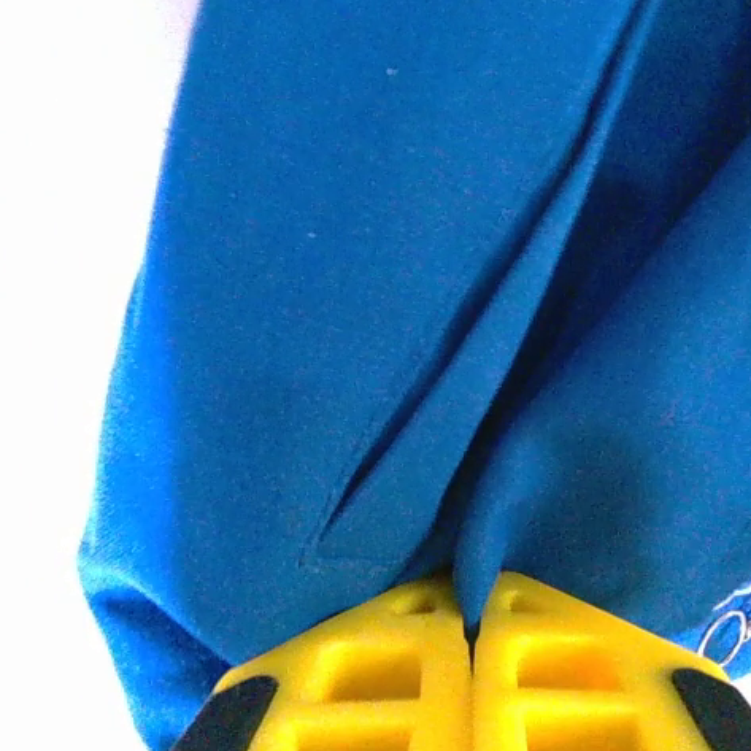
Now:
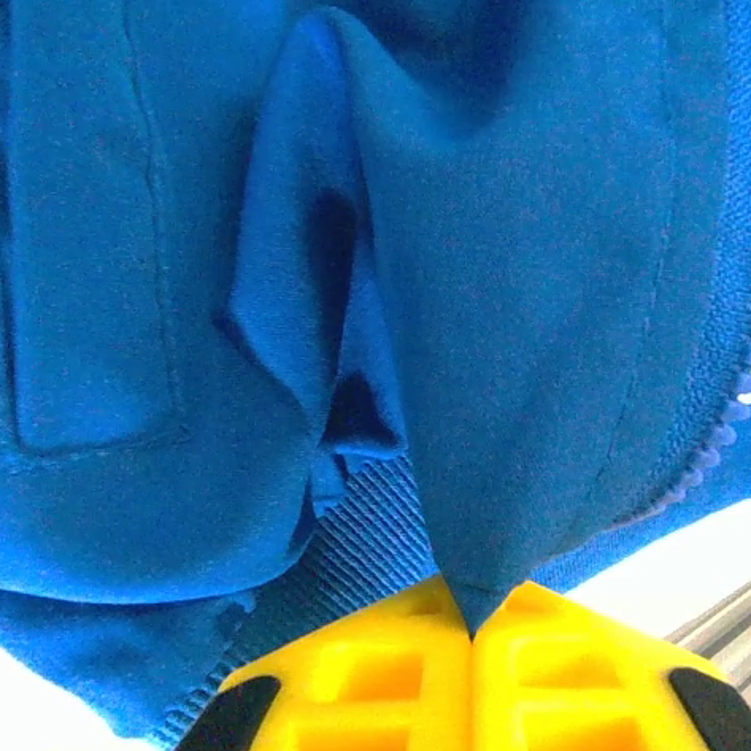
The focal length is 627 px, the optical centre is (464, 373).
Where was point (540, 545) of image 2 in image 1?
moved
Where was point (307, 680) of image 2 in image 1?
on the gripper
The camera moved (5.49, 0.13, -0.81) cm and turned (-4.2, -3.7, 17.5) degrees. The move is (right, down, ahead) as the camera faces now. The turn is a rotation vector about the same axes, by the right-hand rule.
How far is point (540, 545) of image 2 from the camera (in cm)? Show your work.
Match in image 1: it moved, so can't triangulate
Depth by eye ≈ 8.3 cm
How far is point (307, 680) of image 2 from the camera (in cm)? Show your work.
Match in image 1: it moves with the camera, so can't triangulate
Depth by eye ≈ 6.4 cm
